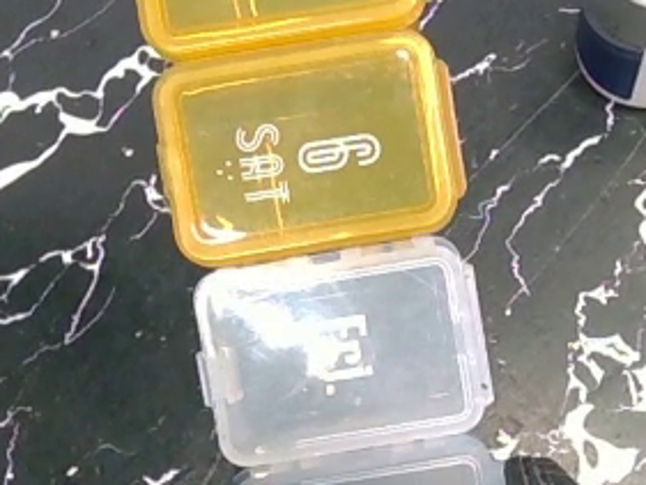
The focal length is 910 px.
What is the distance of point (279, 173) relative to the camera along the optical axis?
0.425ft

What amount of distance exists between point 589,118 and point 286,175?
22.4 centimetres

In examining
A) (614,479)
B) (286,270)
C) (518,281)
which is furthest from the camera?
(518,281)

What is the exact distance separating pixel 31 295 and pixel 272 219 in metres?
0.235

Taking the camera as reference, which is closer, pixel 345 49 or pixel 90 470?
pixel 345 49

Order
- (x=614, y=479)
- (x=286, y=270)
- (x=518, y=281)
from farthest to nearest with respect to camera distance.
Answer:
(x=518, y=281) → (x=614, y=479) → (x=286, y=270)

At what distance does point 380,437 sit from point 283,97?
49 mm

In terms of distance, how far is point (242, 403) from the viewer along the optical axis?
0.419 ft

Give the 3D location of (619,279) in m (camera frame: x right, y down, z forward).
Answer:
(0.102, 0.012, 0.304)

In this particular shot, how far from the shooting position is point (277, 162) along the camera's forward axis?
0.426 ft

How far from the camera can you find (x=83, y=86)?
0.367 metres

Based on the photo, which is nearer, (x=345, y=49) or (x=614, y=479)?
(x=345, y=49)

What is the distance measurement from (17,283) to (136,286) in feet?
0.148

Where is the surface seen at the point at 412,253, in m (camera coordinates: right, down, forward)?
(0.013, 0.002, 0.128)

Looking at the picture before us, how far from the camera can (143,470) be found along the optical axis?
312 mm

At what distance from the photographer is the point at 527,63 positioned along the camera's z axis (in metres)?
0.338

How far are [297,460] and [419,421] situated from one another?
1.8cm

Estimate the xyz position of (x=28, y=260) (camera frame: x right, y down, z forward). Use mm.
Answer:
(-106, 8, 346)

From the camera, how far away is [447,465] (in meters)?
0.125

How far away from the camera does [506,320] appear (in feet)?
1.004

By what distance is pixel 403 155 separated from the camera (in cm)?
12.7

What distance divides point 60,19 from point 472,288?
293mm
